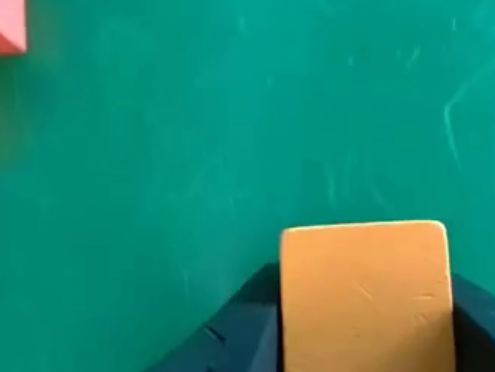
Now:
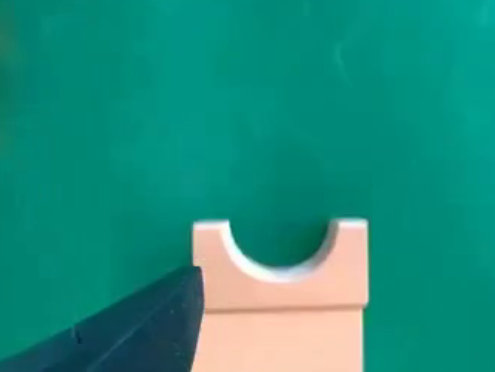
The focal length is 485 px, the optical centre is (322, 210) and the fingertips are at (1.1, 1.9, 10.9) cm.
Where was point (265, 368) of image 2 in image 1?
out of view
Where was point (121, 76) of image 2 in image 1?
[178, 102]
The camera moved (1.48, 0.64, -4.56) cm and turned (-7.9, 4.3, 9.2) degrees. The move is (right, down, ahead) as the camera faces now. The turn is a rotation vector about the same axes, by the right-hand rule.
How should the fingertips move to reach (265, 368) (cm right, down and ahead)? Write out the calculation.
In image 1: out of view, so can't triangulate
Depth by eye ≈ 16.9 cm
Right of the camera = (x − centre x) × depth ÷ focal length = (265 − 322) × 16.9 ÷ 485 = -2.0 cm
Down from the camera = (y − centre y) × depth ÷ focal length = (368 − 210) × 16.9 ÷ 485 = 5.5 cm
Offset = (right, down, depth) − fingertips = (-2.0, 5.5, 16.9) − (1.1, 1.9, 10.9) = (-3.1, 3.6, 6.0) cm
Between the fingers? no
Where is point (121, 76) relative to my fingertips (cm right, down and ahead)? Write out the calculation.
In image 1: (178, 102)
Lens distortion: small
Without the rotation = (178, 102) rotated by (7.9, -4.3, -9.2) degrees = (109, 55)
Shift in y = 55 − 76 = -21 px
Pixels from centre = 55 − 210 = -155 px
Depth = (focal length × move down − pixels from centre × move ahead) ÷ shift = (485 × 0.64 − (-155) × (-4.56)) ÷ (-21) = (310.4 − 706.8) ÷ (-21) = -396.4 ÷ (-21) = 18.9 cm
Right of the camera = (x − centre x) × depth ÷ focal length = (121 − 322) × 18.9 ÷ 485 = -7.8 cm
Down from the camera = (y − centre y) × depth ÷ focal length = (76 − 210) × 18.9 ÷ 485 = -5.2 cm
Offset = (right, down, depth) − fingertips = (-7.8, -5.2, 18.9) − (1.1, 1.9, 10.9) = (-8.9, -7.1, 8.0) cm
Between the fingers? no
